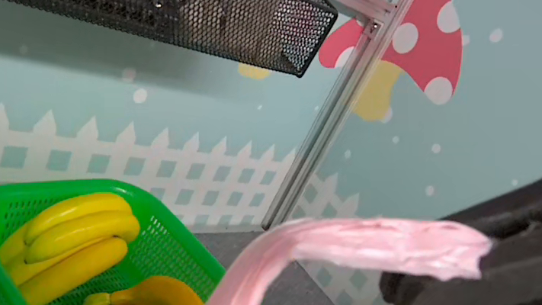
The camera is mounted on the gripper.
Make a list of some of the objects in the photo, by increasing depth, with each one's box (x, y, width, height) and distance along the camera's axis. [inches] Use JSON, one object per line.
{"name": "yellow banana", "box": [24, 210, 116, 54], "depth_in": 22.3}
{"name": "yellow banana", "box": [22, 192, 108, 51], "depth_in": 23.2}

